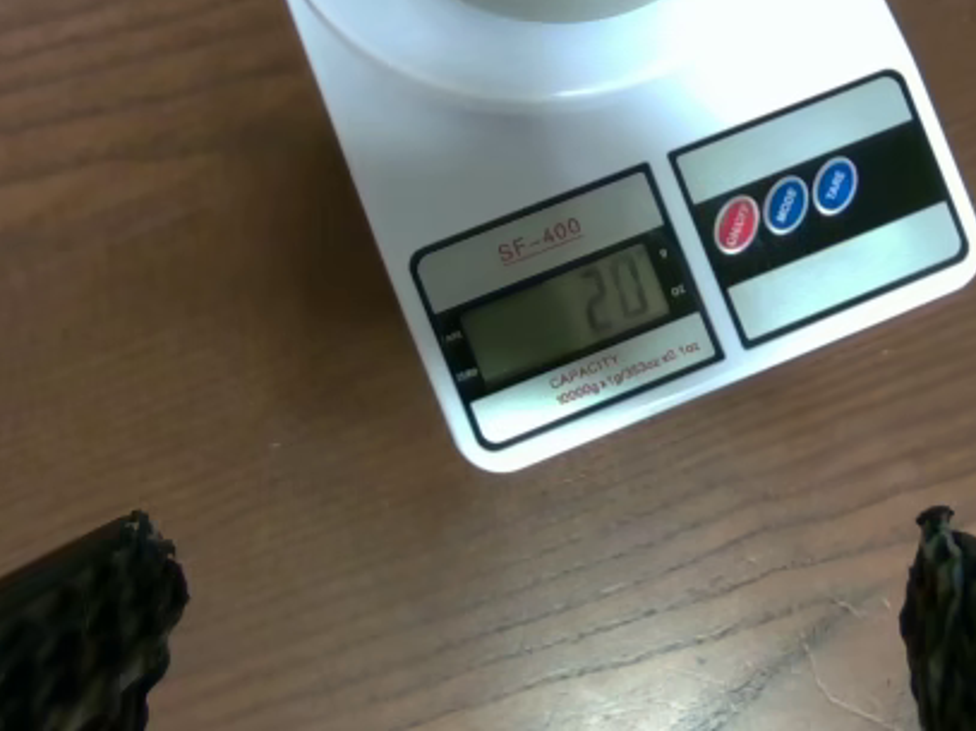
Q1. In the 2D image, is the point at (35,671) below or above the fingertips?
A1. In the 2D image, the point at (35,671) is below the fingertips.

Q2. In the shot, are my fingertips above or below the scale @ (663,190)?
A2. The fingertips appear below the scale @ (663,190) in the shot.

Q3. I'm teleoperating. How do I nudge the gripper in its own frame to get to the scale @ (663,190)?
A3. 3.1 centimeters right, 0.8 centimeters up and 12.6 centimeters forward to reach the scale.

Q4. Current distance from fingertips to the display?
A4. About 11.3 centimeters.

